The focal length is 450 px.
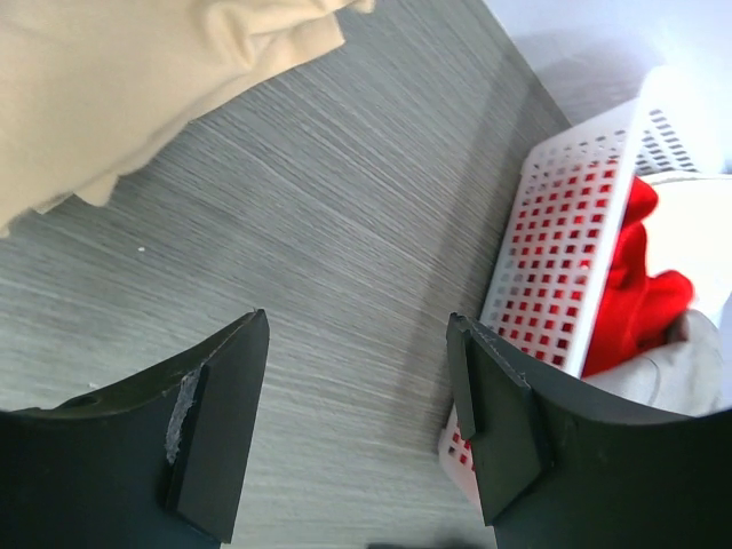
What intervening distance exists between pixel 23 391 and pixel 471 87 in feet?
1.061

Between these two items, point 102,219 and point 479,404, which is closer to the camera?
point 479,404

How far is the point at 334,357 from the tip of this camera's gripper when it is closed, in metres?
0.135

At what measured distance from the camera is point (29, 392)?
0.603 feet

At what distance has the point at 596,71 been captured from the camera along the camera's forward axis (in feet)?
1.149

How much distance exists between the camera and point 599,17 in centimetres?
30.6

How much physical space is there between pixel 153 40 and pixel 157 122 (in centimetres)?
3.1

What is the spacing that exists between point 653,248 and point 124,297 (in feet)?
1.305

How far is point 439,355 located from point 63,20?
287 millimetres

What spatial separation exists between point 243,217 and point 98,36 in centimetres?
9.8

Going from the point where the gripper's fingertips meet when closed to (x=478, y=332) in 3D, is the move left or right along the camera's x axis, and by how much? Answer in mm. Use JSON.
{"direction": "right", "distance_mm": 34}

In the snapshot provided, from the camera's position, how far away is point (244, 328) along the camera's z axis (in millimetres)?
124

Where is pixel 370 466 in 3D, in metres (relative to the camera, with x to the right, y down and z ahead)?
(0.002, 0.132, 0.307)

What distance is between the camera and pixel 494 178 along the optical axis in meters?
0.358

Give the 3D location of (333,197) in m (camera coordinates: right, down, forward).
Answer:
(-0.020, -0.046, 0.266)

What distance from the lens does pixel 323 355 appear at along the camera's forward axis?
0.273 metres

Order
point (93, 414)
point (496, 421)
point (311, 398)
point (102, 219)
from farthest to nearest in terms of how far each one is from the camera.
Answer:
point (311, 398), point (102, 219), point (496, 421), point (93, 414)

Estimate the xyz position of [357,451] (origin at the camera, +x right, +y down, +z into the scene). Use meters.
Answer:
(-0.007, 0.119, 0.299)

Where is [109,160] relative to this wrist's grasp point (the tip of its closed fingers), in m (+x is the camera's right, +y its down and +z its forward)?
(-0.096, -0.061, 0.020)

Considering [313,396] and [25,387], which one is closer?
[25,387]

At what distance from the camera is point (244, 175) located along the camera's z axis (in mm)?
231

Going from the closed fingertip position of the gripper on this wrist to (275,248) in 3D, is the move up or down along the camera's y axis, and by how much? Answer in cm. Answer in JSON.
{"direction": "up", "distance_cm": 3.2}

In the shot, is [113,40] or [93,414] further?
[113,40]

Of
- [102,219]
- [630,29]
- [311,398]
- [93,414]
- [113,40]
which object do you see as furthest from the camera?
[630,29]

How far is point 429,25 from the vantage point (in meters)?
0.298

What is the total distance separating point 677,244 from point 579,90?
157 millimetres

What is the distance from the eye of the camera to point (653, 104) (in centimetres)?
31.2
